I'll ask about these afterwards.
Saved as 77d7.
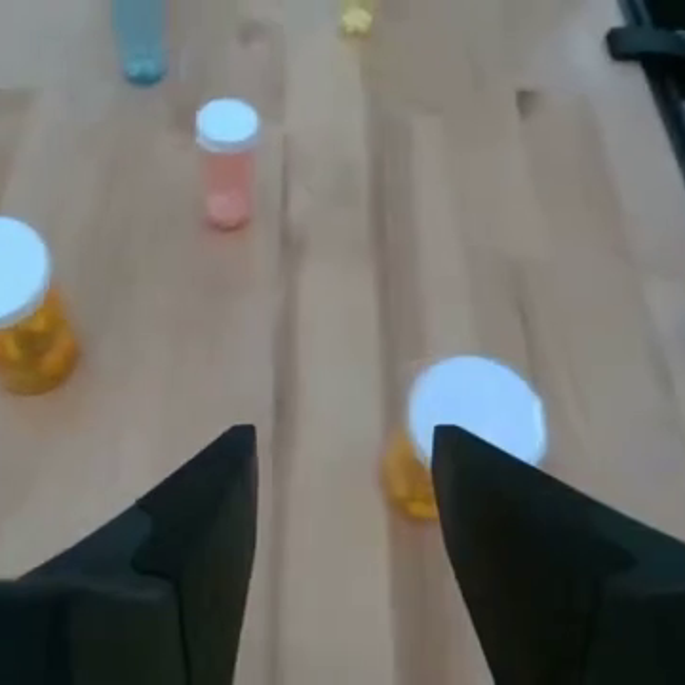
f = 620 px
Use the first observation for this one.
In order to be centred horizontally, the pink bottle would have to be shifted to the right.
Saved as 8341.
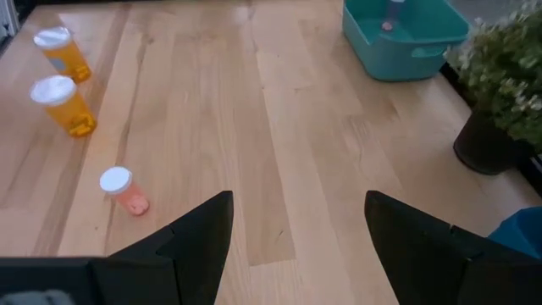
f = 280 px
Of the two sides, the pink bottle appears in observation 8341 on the left.
